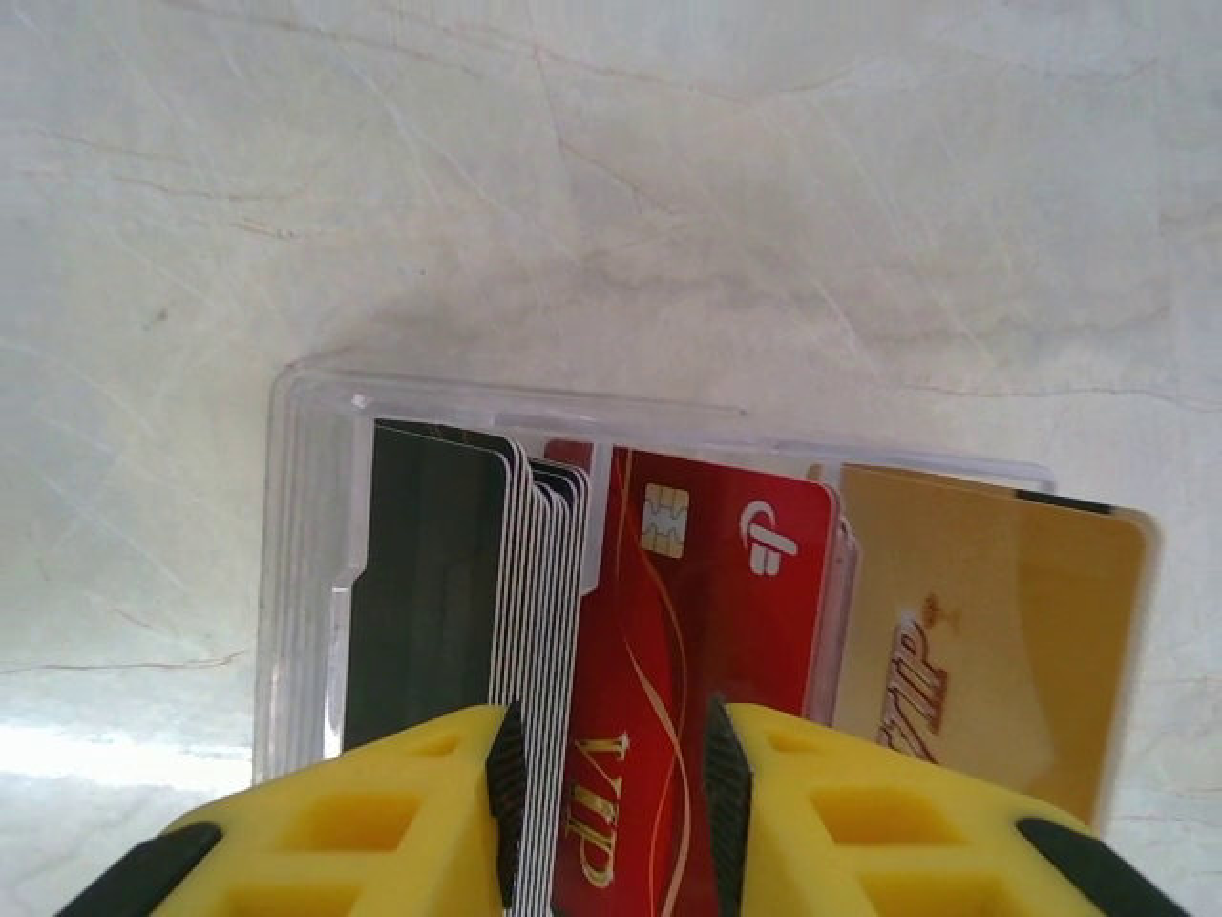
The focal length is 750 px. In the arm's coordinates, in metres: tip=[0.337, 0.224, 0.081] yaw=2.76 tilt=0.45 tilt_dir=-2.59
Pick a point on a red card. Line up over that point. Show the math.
Red card: pixel (701, 606)
Spot straight below the gripper: (578, 687)
Gap right in the picture ≈ 0.016 m
Gap up in the picture ≈ 0.014 m
Picture right, in the arm's axes = (cos(yaw), sin(yaw)) = (cos(2.76), sin(2.76)) = (-0.928, 0.372)
Picture up, in the arm's axes = (-sin(yaw), cos(yaw)) = (-0.372, -0.928)
Move = gap right × picture right + gap up × picture up = 0.016 × (-0.928, 0.372) + 0.014 × (-0.372, -0.928) = (-0.020, -0.007) m
Goal = tip + move = (0.337, 0.224) + (-0.020, -0.007) = (0.317, 0.217) m
Distance to move = √((-0.020)² + (-0.007)²) = 0.021 m
Lined up before the move (within 0.02 m)? 0.021 ≥ 0.02, so no
